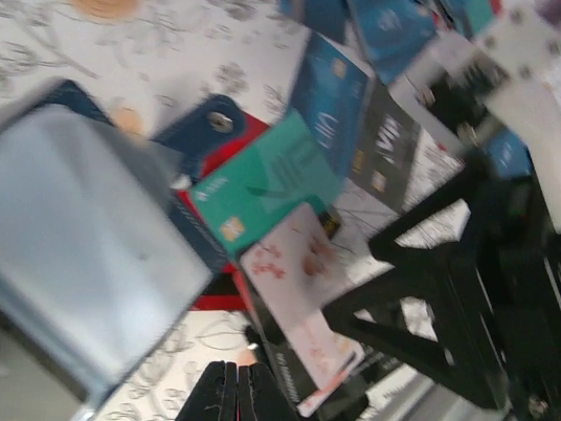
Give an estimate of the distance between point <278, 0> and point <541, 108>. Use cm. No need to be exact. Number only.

16

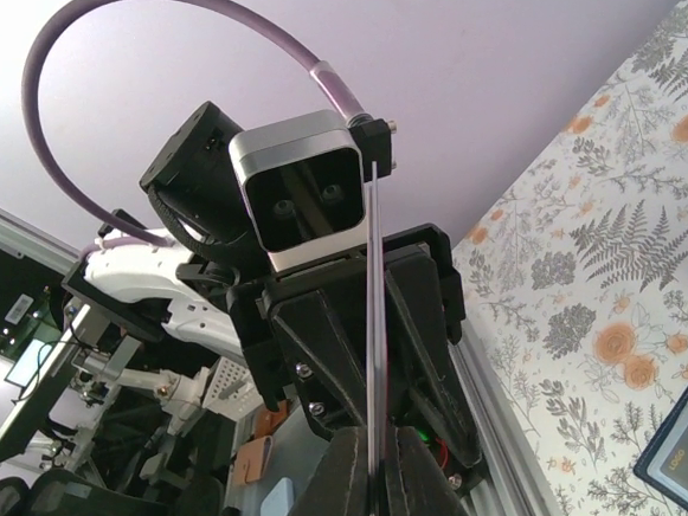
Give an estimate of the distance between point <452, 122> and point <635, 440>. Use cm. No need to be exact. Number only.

50

